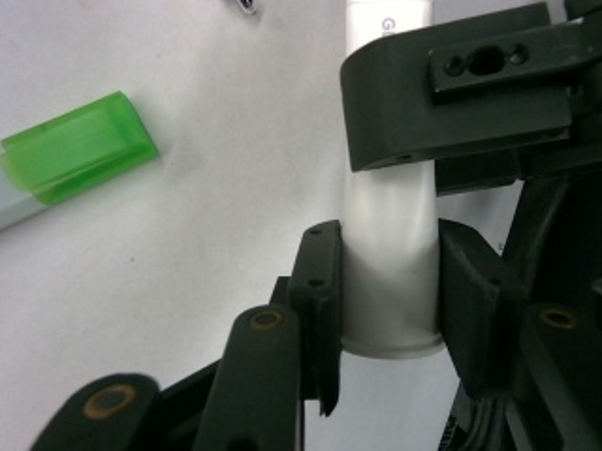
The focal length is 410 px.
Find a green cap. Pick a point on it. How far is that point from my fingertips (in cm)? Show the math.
Where the fingertips would meet: pixel (388, 252), depth ≈ 11.4 cm
Green cap: pixel (72, 153), depth ≈ 13.1 cm
Ahead = object depth − fingertip depth = 13.1 − 11.4 = 1.7 cm
Right of the fingertips ≈ -10.1 cm
Down from the fingertips ≈ -3.1 cm
Straight-line distance = √(ahead² + right² + down²) = √(1.7² + (-10.1)² + (-3.1)²) = 10.7 cm
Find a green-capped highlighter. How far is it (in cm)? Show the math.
Location: (47, 164)
Edge pixels: (25, 132), (57, 202)
Apparent span = √((57 − 25)² + (202 − 132)²) = 77 px
True span ≈ 2.3 cm
Depth = focal length × true span / apparent span = 410 × 2.3 / 77 = 12.2 cm
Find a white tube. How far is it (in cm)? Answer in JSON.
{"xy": [390, 254], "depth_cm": 7.9}
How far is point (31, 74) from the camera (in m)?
0.14
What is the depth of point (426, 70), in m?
0.06
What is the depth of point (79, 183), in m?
0.14
